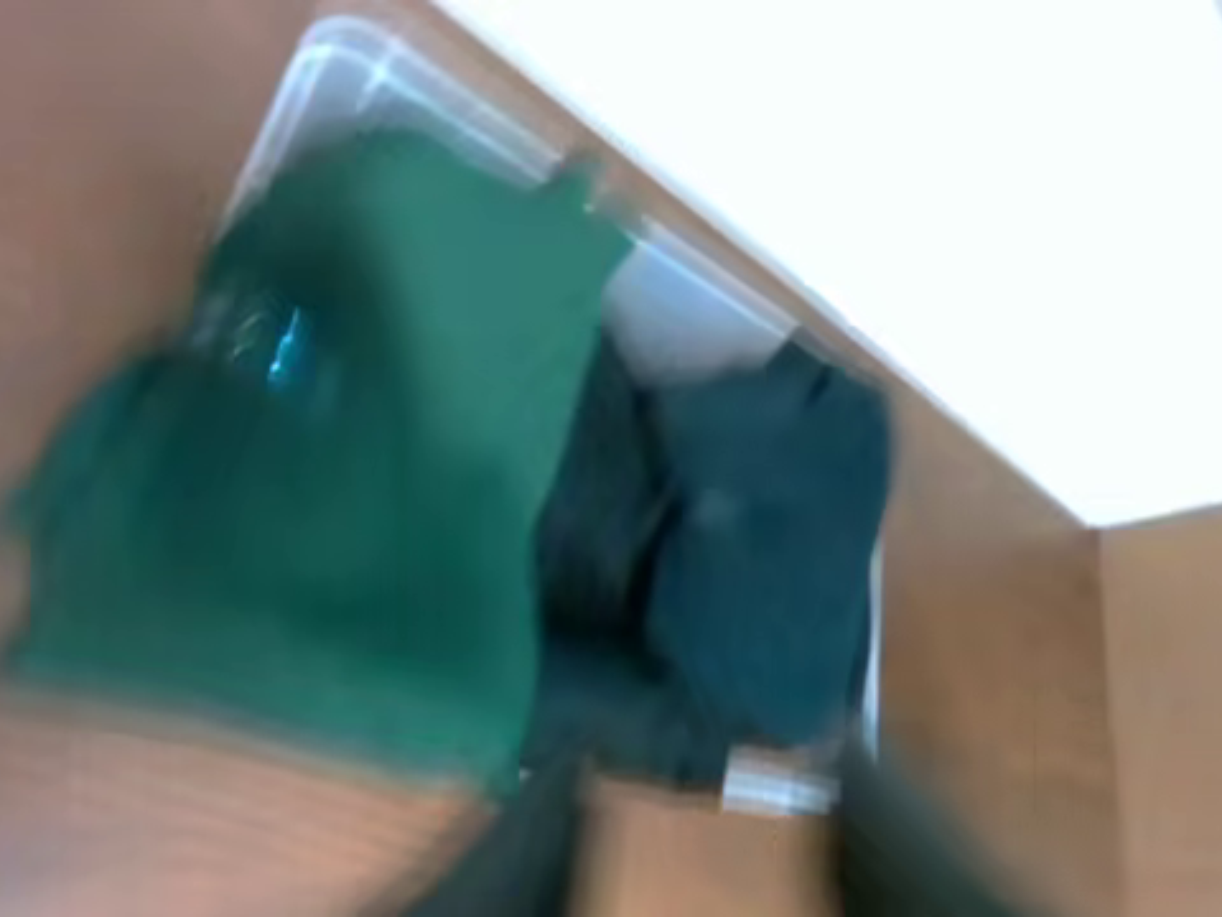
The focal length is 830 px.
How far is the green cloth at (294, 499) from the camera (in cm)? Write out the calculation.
Real size ≈ 21.0 cm
Edge pixels: (246, 726), (373, 136)
Apparent size = √((373 − 246)² + (726 − 136)²) = 604 px
Depth = focal length × real size / apparent size = 830 × 21.0 / 604 = 28.9 cm
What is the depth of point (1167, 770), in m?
0.955
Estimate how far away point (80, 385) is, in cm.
36.2
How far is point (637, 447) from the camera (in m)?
0.434
